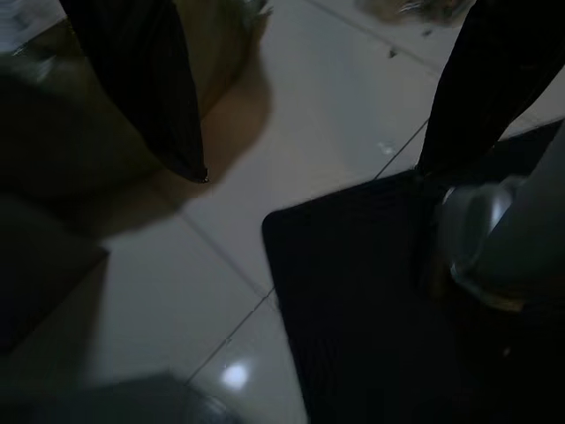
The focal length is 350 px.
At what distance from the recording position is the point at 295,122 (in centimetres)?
80.6

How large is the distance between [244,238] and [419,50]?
1.983 feet

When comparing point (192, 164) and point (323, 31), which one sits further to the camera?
point (323, 31)

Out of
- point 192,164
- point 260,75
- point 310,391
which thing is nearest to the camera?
point 192,164

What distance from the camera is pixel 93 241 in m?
0.86

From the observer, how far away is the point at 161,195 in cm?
83.9

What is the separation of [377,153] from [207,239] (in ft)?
1.34

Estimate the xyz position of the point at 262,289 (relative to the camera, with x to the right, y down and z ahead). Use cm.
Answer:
(-4.2, 13.9, 69.6)

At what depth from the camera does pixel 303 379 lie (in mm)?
636

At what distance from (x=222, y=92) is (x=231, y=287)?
0.48 meters

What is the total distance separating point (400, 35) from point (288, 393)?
84.1 centimetres

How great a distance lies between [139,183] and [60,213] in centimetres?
22.9

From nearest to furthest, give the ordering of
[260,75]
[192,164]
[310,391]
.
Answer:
[192,164]
[310,391]
[260,75]

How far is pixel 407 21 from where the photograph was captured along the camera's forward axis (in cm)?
84.8

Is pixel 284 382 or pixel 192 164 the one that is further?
pixel 284 382

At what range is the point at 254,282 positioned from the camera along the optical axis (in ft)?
2.31

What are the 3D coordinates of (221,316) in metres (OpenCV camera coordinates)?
(-0.127, 0.197, 0.706)

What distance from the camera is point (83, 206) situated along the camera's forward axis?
0.88 metres

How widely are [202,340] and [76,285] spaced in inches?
15.36

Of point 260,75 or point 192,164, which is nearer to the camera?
point 192,164

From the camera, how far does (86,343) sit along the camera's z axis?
828 millimetres

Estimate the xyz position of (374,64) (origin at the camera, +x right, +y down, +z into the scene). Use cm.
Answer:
(21.8, -36.9, 82.9)

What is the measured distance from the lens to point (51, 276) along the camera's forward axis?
80.3cm
